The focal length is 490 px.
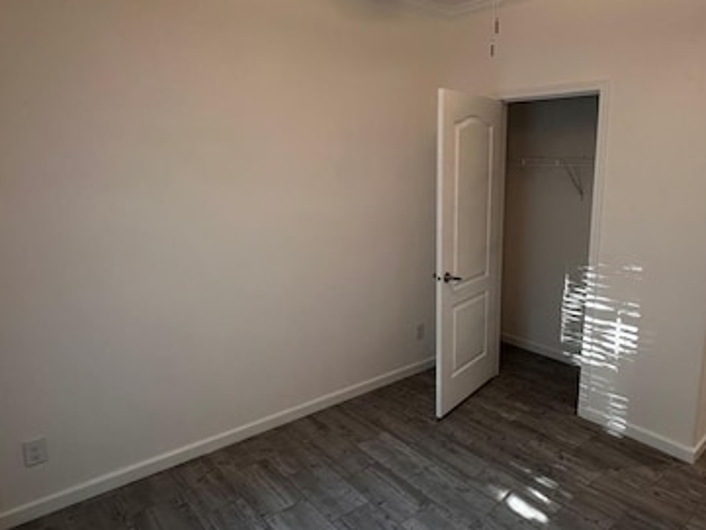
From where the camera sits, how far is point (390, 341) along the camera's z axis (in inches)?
135

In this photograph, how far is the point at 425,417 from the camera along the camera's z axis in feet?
9.81

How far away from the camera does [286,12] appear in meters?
2.63

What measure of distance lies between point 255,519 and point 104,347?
3.38 ft

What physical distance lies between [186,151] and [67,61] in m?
0.55

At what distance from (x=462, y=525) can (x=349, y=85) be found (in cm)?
238

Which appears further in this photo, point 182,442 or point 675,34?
point 182,442

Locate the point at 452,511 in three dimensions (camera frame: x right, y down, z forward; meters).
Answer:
(0.47, 1.12, 2.19)

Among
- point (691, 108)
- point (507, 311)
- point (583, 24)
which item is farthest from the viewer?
point (507, 311)

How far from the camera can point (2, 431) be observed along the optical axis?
2.25m

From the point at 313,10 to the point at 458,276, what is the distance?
1700 millimetres

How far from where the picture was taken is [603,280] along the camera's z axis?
2610mm

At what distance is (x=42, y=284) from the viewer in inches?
88.1

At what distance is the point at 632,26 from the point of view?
2306 mm

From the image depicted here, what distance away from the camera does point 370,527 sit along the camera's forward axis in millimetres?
2153

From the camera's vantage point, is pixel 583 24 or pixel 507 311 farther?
pixel 507 311

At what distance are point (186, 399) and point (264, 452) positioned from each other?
1.64 feet

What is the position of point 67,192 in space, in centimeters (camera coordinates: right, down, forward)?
(-116, -30, 223)

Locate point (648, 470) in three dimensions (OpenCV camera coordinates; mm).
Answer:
(1521, 1053, 2327)

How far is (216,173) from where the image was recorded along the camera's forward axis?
255cm

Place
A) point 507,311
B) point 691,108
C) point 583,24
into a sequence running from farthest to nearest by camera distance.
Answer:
point 507,311
point 583,24
point 691,108

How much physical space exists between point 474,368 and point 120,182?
2313 millimetres
